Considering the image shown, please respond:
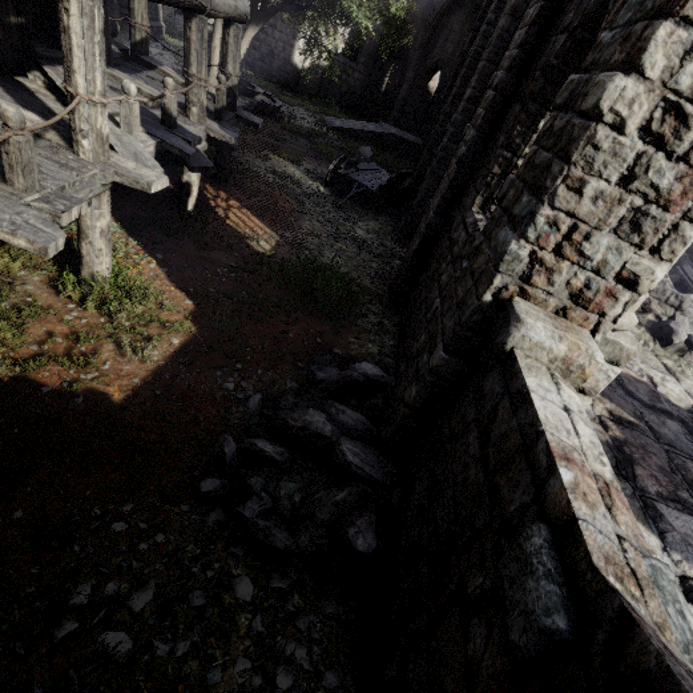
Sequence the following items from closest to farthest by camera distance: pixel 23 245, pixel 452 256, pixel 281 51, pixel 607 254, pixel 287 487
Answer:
pixel 607 254
pixel 23 245
pixel 287 487
pixel 452 256
pixel 281 51

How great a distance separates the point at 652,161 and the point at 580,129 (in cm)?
60

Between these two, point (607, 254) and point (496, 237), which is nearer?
point (607, 254)

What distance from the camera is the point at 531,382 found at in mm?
3301

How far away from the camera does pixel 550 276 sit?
12.9ft

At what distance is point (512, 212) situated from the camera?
4.26 metres

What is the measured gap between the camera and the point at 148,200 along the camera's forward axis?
9998 mm

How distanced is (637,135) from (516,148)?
407 cm

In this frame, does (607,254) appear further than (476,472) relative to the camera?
Yes

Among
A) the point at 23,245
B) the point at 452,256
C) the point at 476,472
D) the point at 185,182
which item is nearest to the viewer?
the point at 476,472

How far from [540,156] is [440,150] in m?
9.30

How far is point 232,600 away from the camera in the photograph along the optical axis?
4.08 meters

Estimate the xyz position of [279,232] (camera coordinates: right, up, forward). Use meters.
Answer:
(-1.70, 2.92, 11.18)

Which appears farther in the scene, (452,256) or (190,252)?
(190,252)

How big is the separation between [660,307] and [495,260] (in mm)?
7811

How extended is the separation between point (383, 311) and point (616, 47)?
660 centimetres

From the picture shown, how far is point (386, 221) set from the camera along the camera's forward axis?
584 inches

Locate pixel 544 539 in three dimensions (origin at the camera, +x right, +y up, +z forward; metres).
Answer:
(1.08, -1.05, 2.23)

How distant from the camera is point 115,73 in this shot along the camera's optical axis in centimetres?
897

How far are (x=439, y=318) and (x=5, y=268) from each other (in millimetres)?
6319

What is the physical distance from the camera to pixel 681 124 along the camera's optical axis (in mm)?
3204

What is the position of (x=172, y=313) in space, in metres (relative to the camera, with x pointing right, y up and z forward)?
(-2.90, 0.54, 7.20)

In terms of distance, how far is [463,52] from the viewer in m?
19.5
